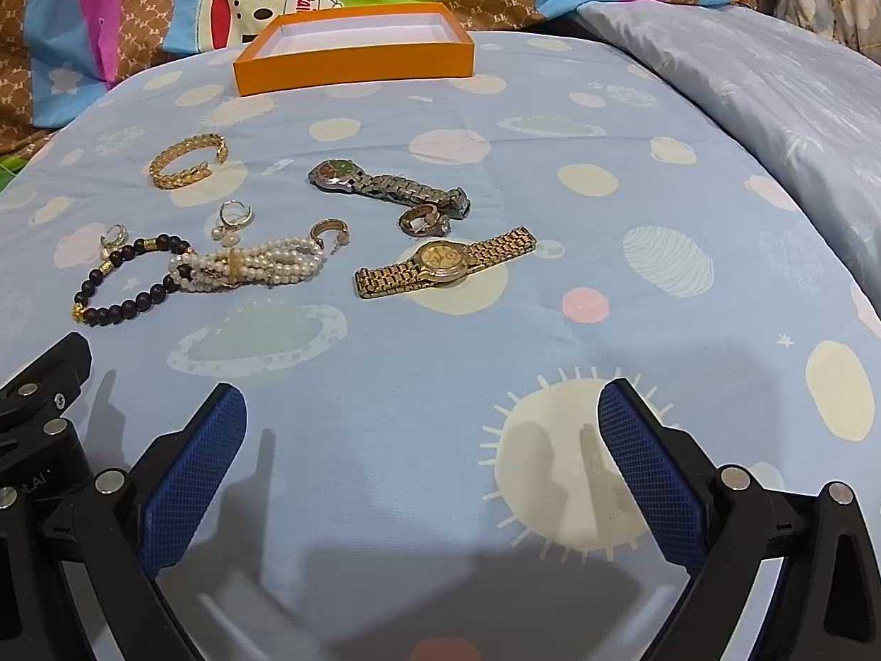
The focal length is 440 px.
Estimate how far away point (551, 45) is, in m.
0.44
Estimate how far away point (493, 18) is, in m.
0.53
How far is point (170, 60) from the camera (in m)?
0.52
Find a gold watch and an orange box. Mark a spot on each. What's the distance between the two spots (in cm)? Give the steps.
Gold watch: pixel (441, 261), depth ≈ 18.3 cm
Orange box: pixel (312, 57), depth ≈ 32.8 cm
Difference in the image plane ≈ 20.0 cm
Depth difference = 32.8 - 18.3 = 14.5 cm
Distance = √(difference in the image plane² + depth difference²) = √(20.0² + 14.5²) = 24.7 cm
